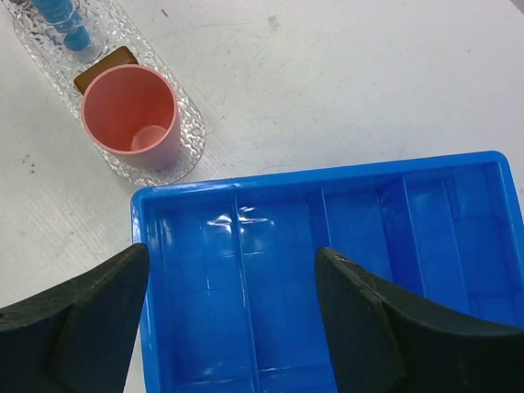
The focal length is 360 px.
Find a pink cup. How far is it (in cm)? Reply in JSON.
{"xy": [130, 109], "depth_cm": 35.5}
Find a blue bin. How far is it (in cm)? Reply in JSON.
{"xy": [234, 345], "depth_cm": 37.5}
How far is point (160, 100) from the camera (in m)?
0.34
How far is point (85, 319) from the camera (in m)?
0.09
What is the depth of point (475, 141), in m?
0.42
